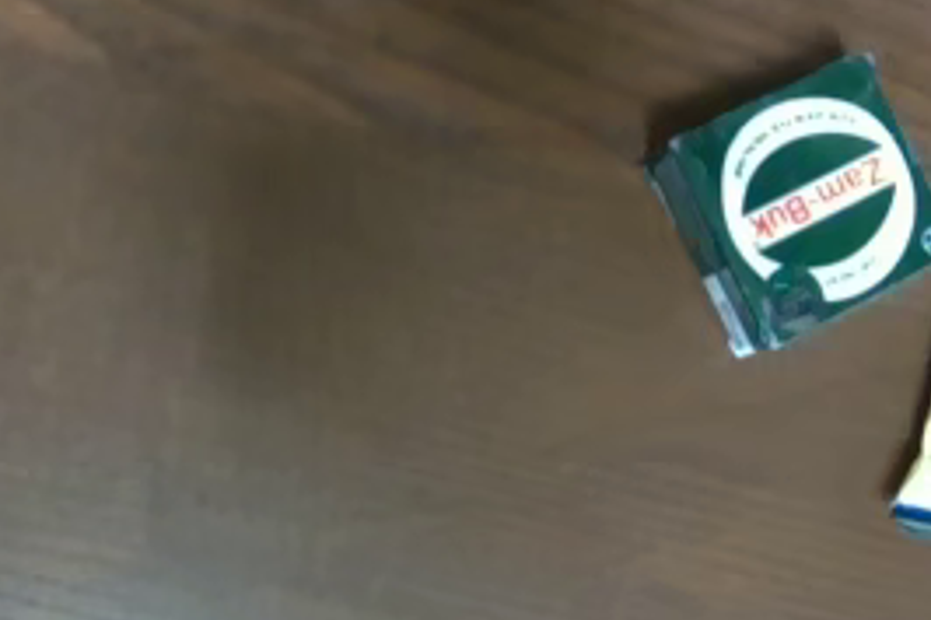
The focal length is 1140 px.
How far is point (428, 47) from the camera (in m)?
0.32
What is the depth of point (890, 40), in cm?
33.8
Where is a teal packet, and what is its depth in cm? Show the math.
Position in the image: (796, 190)
Edge pixels: (695, 258), (912, 152)
Apparent size = √((912 − 695)² + (258 − 152)²) = 242 px
Real size ≈ 6.6 cm
Depth = focal length × real size / apparent size = 1140 × 6.6 / 242 = 31.1 cm
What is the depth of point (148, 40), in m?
0.31
